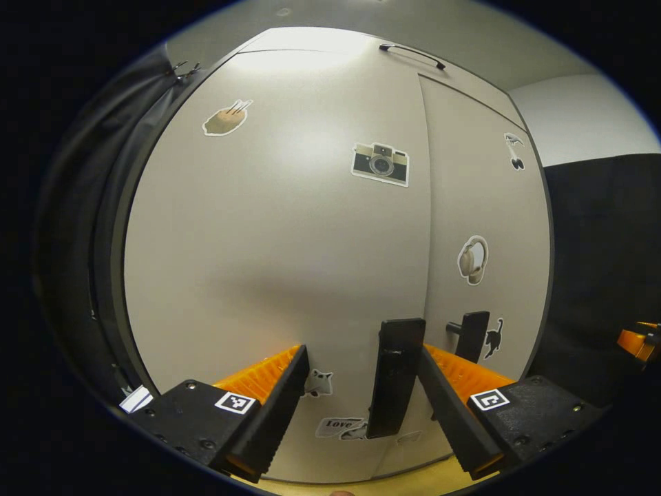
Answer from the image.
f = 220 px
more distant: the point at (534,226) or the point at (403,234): the point at (534,226)
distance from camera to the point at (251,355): 5.3 inches
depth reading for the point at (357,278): 5.8 inches
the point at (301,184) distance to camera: 5.8 inches
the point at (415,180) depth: 6.3 inches
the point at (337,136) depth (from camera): 6.0 inches
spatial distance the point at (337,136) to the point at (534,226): 10.2 inches
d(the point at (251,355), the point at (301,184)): 5.6 inches
